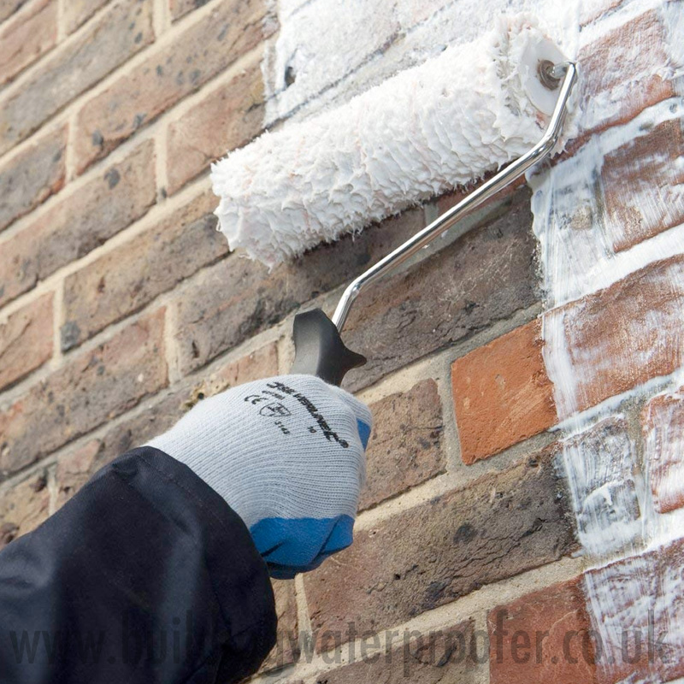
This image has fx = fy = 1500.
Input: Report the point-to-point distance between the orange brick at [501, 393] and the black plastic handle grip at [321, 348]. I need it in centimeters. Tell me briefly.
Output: Approximately 12.5 cm.
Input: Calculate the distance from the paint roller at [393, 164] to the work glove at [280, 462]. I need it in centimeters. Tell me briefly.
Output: I'd say 23.5 cm.
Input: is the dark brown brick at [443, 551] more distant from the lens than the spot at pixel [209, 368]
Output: no
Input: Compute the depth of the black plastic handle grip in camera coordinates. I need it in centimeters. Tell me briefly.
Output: 96.5 cm or so.
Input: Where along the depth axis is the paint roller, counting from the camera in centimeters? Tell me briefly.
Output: I'd estimate 101.0 cm.
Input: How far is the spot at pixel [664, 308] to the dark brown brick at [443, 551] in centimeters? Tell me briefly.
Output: roughly 21.4 cm
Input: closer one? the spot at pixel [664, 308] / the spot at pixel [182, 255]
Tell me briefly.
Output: That would be the spot at pixel [664, 308].
